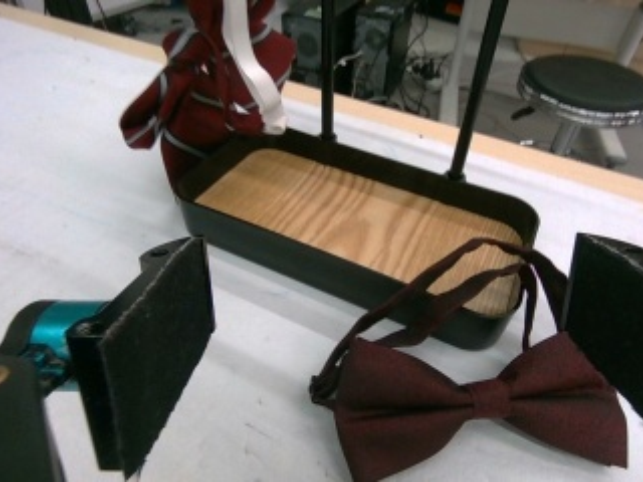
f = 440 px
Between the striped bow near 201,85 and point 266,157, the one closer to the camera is the striped bow near 201,85.
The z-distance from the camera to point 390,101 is 178.5 cm.
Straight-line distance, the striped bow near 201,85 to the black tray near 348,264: 14.1 cm.
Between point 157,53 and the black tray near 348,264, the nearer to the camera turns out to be the black tray near 348,264.
